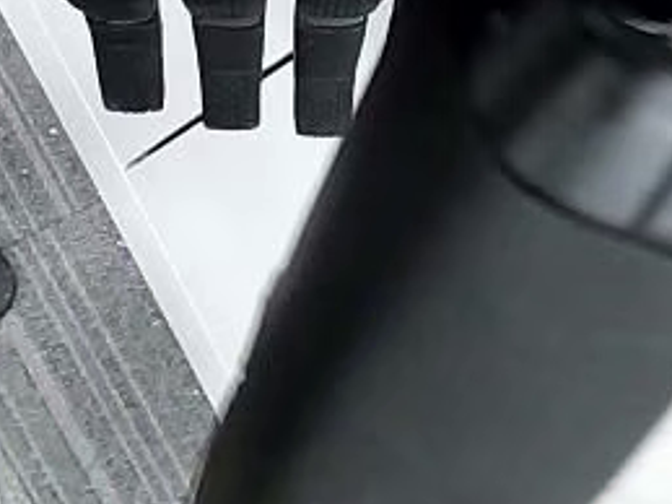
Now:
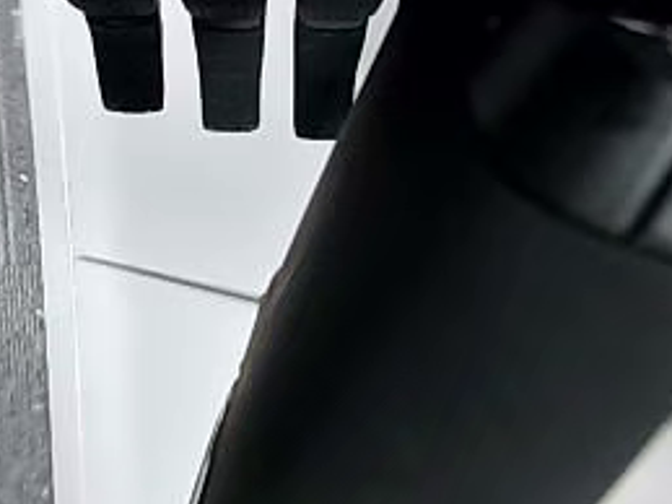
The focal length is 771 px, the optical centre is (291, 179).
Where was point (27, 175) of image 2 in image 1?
[54, 127]
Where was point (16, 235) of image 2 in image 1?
[70, 183]
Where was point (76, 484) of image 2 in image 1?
[216, 368]
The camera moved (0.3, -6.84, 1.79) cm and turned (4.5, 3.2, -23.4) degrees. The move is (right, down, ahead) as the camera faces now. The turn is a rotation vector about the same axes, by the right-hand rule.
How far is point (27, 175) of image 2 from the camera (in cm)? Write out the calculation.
In image 1: (54, 127)
Lens distortion: small
Without the rotation = (54, 127) rotated by (-4.5, -3.2, 23.4) degrees = (38, 86)
Shift in y = 86 - 175 = -89 px
Pixels from centre = 86 - 179 = -93 px
Depth = (focal length * move down - pixels from centre * move ahead) / shift = (771 * (-6.84) - (-93) * 1.79) / (-89) = (-5273.64 - (-166.47)) / (-89) = -5107.17 / (-89) = 57.4 cm
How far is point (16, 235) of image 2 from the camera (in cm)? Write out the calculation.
In image 1: (70, 183)
Lens distortion: small
Without the rotation = (70, 183) rotated by (-4.5, -3.2, 23.4) degrees = (29, 144)
Shift in y = 144 - 235 = -91 px
Pixels from centre = 144 - 179 = -35 px
Depth = (focal length * move down - pixels from centre * move ahead) / shift = (771 * (-6.84) - (-35) * 1.79) / (-91) = (-5273.64 - (-62.65)) / (-91) = -5210.99 / (-91) = 57.3 cm
